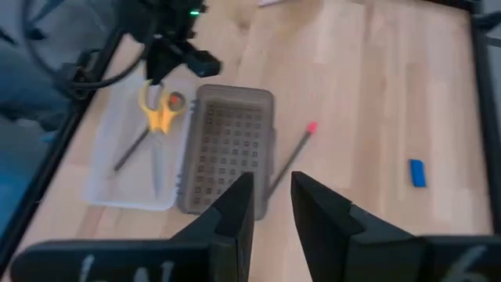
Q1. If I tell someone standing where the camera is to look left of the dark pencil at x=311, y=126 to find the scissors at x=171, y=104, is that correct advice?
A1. yes

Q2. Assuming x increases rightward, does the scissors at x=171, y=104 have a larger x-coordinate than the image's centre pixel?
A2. no

